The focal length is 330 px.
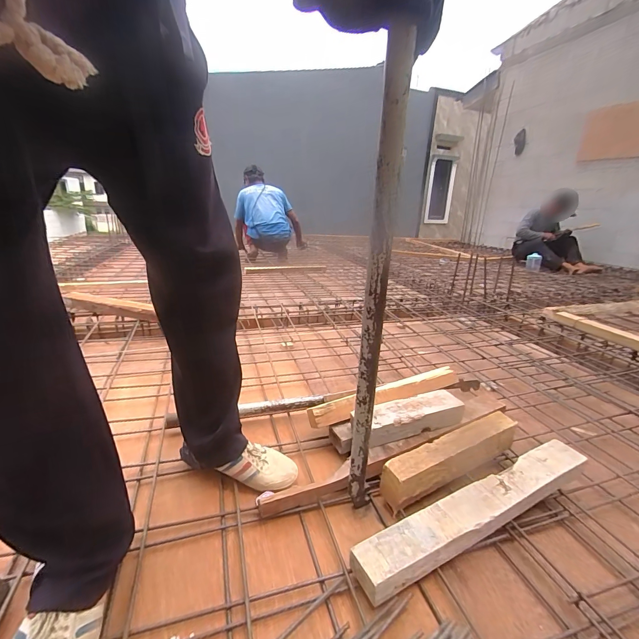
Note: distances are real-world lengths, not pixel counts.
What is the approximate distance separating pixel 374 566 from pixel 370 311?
14.54 inches

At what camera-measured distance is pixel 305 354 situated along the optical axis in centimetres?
122.9

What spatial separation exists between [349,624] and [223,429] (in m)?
0.348

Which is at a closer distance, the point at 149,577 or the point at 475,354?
the point at 149,577

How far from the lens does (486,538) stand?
598 millimetres

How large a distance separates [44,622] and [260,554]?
0.899 ft

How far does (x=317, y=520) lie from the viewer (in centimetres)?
61.0

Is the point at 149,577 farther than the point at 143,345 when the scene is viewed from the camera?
No

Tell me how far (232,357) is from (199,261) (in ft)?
0.658

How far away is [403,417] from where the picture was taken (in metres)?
0.728

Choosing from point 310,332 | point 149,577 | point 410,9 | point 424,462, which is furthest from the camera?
point 310,332

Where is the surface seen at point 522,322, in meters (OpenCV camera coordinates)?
(1.157, 0.020, 1.914)

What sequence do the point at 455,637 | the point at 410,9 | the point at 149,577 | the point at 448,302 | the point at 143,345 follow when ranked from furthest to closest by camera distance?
1. the point at 448,302
2. the point at 143,345
3. the point at 149,577
4. the point at 455,637
5. the point at 410,9

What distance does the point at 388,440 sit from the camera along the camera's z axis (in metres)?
0.720

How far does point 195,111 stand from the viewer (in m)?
0.493

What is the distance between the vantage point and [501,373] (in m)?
1.197

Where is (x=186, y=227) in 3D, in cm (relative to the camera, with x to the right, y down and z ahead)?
(-20.3, -14.0, 51.0)

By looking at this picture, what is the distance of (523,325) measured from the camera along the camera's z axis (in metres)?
1.905

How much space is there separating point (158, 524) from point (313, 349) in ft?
2.865

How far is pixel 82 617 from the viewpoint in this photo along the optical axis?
399mm

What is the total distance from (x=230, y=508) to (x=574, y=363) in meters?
1.530

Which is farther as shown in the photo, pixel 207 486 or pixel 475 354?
pixel 475 354

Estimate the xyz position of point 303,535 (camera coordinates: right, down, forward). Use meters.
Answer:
(-0.028, 0.374, 0.579)
